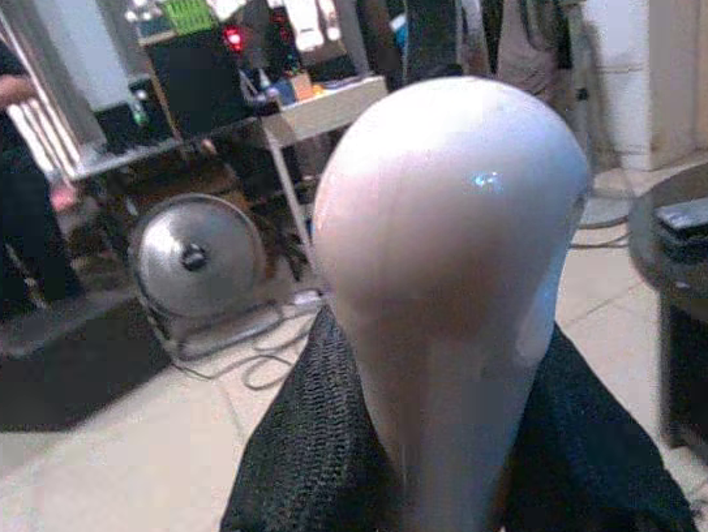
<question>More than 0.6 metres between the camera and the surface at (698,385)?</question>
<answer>Yes</answer>
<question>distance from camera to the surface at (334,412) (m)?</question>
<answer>About 0.061 metres</answer>
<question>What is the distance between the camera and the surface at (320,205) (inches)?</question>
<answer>About 2.5 inches</answer>
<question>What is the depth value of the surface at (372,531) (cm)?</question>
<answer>About 6.3 centimetres</answer>
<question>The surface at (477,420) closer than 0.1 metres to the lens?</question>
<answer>Yes</answer>
